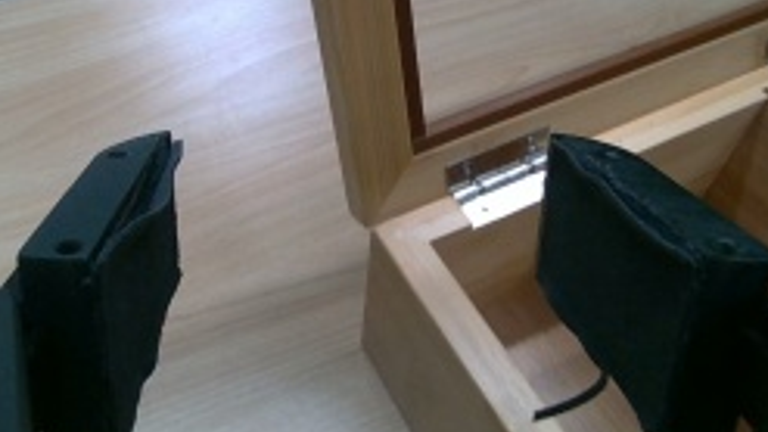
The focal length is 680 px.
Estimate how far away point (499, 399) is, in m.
0.161
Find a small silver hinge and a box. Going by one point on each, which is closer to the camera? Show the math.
Small silver hinge: at (495, 181), depth ~ 20.7 cm
Box: at (698, 76), depth ~ 22.9 cm
Comparison: 20.7 < 22.9
Closer to the camera: small silver hinge
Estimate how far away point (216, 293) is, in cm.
26.7
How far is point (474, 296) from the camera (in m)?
0.232
